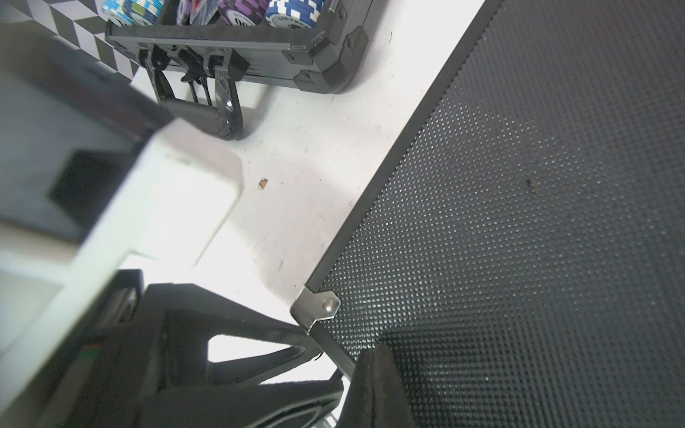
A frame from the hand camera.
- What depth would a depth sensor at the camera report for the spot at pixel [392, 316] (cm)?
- 9.9 centimeters.
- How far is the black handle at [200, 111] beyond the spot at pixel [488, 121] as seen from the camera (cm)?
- 14.3 centimeters.
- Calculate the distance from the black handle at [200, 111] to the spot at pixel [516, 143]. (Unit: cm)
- 27.4 centimeters.
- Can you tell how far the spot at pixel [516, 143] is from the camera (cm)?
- 9.5 centimeters.
